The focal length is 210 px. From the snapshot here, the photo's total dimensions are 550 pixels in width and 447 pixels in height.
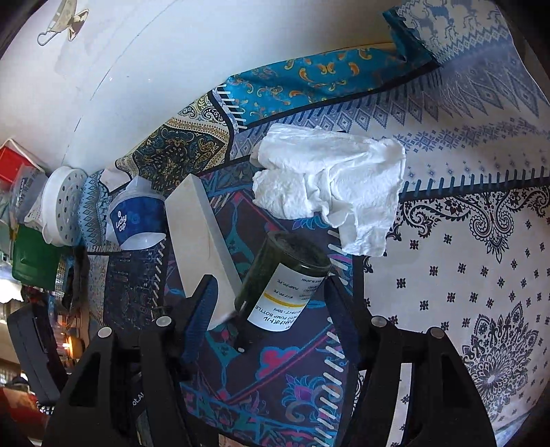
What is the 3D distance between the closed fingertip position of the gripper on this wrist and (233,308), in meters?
0.037

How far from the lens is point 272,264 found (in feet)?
0.329

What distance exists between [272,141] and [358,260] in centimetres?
10.8

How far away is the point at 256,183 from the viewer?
0.475ft

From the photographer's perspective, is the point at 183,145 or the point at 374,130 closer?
the point at 374,130

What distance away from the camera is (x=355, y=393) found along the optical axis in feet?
0.320

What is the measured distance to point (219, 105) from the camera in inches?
8.17

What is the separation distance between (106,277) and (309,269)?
39.7 cm

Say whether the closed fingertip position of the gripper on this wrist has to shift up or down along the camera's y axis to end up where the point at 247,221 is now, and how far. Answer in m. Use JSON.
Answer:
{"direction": "up", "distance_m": 0.041}

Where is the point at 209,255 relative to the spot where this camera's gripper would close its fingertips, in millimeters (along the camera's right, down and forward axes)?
(-50, -13, 39)

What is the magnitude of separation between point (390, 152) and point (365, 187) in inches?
1.31

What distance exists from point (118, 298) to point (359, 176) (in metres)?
0.362

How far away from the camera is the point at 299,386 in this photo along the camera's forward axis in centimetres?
11.6

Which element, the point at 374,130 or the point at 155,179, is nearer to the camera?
the point at 374,130

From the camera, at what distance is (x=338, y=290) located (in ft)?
0.317

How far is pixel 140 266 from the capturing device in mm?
248

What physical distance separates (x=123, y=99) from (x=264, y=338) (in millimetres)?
330

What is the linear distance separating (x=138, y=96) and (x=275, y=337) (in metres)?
0.313

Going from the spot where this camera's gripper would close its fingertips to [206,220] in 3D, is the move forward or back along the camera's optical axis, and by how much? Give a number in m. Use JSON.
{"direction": "forward", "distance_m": 0.054}

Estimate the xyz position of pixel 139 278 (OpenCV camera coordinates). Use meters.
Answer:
(-0.176, 0.069, 0.242)

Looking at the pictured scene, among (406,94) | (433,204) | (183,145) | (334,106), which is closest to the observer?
(433,204)

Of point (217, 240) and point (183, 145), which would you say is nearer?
point (217, 240)

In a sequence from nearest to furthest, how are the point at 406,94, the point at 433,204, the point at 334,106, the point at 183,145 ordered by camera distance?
1. the point at 433,204
2. the point at 406,94
3. the point at 334,106
4. the point at 183,145

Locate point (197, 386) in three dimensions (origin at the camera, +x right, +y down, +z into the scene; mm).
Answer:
(-69, 152, 152)

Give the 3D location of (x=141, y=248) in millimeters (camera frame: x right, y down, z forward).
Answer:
(-163, 27, 235)

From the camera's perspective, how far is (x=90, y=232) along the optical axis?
0.346m

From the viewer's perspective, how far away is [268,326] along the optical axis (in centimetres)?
10.8
